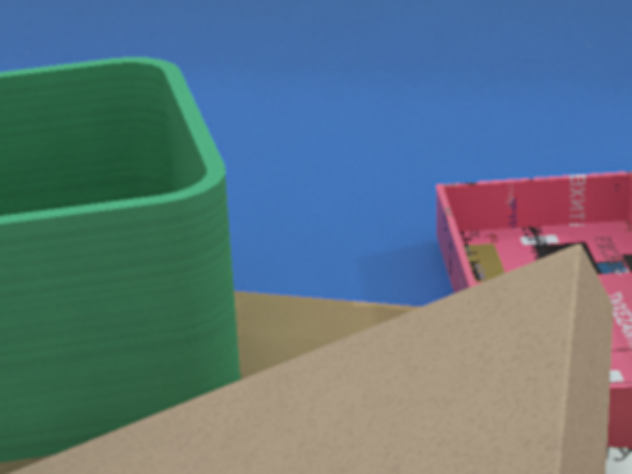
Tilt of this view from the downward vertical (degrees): 66
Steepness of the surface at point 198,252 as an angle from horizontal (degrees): 90
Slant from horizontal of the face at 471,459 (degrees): 27
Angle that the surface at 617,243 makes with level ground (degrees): 0
